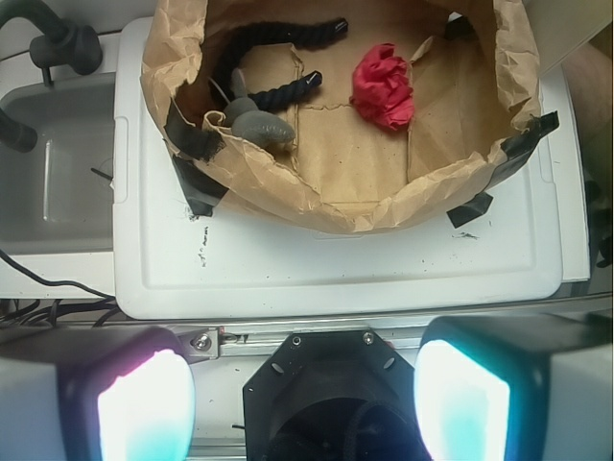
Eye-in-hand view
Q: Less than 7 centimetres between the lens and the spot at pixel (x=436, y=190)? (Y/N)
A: N
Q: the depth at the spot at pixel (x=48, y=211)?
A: Approx. 33.1 centimetres
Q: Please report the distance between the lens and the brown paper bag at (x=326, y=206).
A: Approx. 15.7 centimetres
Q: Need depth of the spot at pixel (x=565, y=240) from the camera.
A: Approx. 28.5 centimetres
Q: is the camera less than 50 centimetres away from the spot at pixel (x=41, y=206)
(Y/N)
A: Y
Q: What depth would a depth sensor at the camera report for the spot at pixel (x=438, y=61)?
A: Approx. 28.0 centimetres
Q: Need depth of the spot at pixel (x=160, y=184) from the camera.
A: Approx. 29.8 centimetres
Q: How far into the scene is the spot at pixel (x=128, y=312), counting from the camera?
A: Approx. 29.1 centimetres
